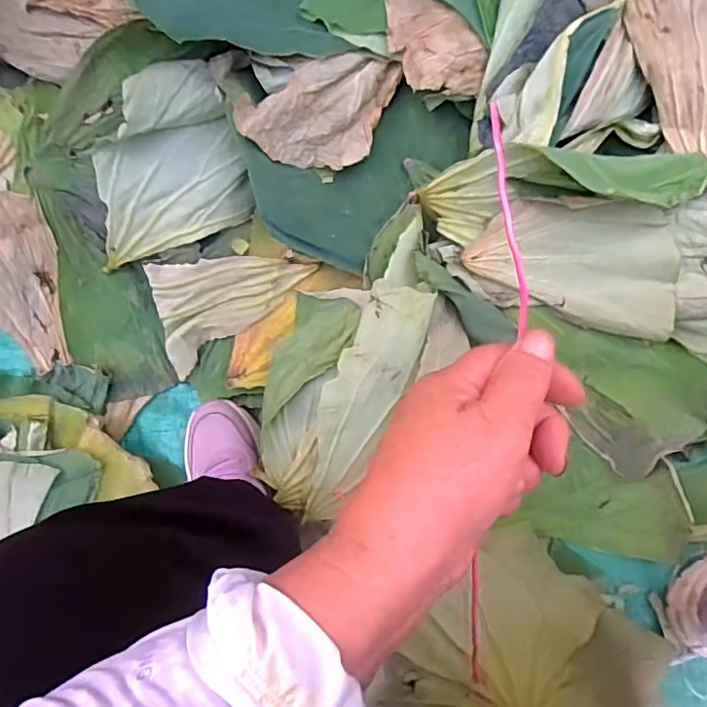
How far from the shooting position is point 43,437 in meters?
0.662

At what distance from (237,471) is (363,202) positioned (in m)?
0.327

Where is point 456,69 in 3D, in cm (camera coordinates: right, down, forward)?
(10.2, -28.2, 56.4)

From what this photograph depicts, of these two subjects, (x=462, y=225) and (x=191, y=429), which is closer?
(x=462, y=225)

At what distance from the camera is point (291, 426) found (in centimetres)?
60.6

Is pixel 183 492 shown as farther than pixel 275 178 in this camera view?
No

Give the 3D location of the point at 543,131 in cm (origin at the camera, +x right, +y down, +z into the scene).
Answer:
(18.9, -22.0, 56.4)

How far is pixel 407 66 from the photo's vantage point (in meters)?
0.566

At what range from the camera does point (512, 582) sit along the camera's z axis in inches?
17.93

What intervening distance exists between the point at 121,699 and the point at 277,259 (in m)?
0.512

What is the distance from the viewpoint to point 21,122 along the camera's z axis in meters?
0.617

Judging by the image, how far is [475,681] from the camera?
30.8 centimetres

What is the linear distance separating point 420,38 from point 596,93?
0.612 feet

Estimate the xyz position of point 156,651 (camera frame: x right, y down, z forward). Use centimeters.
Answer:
(-6.9, 10.4, 19.8)

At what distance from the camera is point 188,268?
633 mm

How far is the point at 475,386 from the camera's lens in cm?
22.5

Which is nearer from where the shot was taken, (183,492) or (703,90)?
(183,492)

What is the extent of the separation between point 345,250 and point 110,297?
0.293 m

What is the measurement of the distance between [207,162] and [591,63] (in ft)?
1.338

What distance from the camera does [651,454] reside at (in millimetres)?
594
